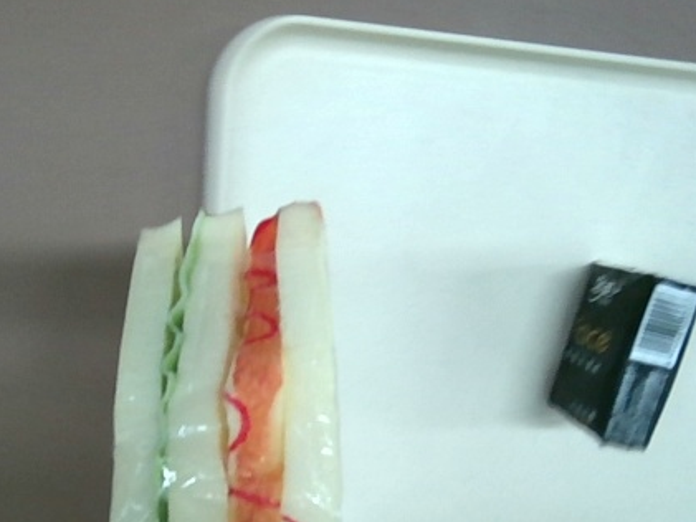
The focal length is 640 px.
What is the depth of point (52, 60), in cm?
27.0
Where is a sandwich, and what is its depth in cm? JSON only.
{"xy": [224, 471], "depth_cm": 12.9}
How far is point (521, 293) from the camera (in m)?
0.310
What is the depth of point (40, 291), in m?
0.292
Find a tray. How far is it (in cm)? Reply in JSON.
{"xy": [473, 223], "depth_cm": 30.0}
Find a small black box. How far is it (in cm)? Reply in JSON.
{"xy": [624, 357], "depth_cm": 27.4}
